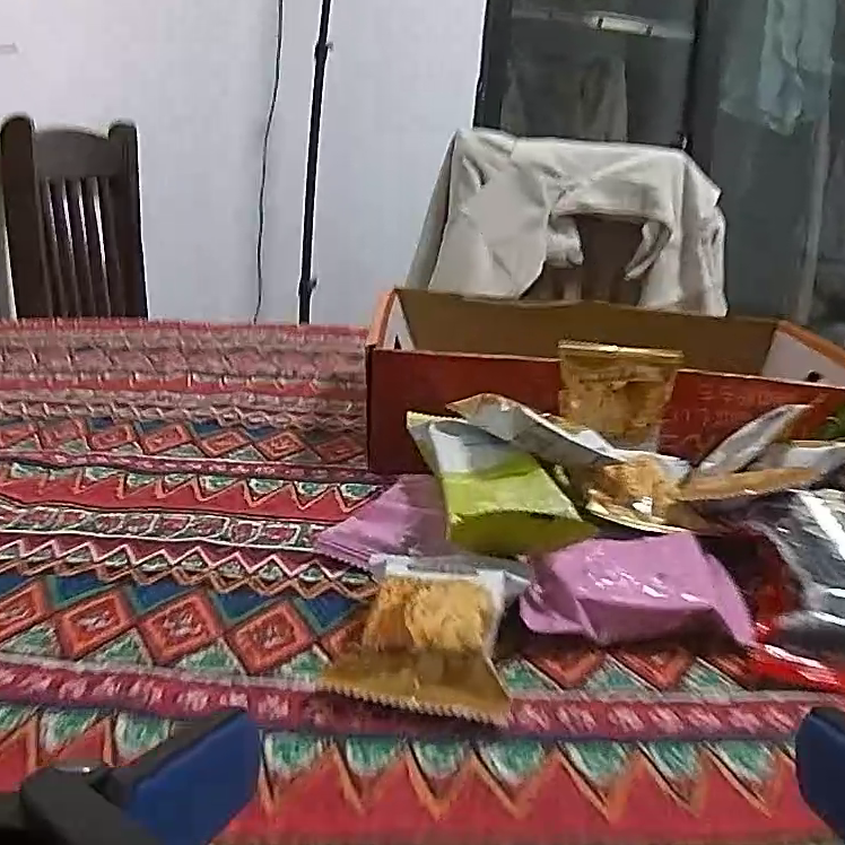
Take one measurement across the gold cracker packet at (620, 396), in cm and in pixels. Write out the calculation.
Actual size ≈ 5.8 cm
Endpoints: (560, 390), (668, 401)
Size in the image = √((668 - 560)² + (401 - 390)²) = 109 px
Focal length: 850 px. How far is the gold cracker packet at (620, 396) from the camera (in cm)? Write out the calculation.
Distance = focal length × actual size / size in the image = 850 × 5.8 / 109 = 45.2 cm
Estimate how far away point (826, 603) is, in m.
0.305
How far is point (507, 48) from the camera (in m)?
1.916
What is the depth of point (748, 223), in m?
2.511
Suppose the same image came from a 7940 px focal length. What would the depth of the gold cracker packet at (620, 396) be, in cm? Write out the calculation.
Distance = focal length × actual size / size in the image = 7940 × 5.8 / 109 = 422.5 cm
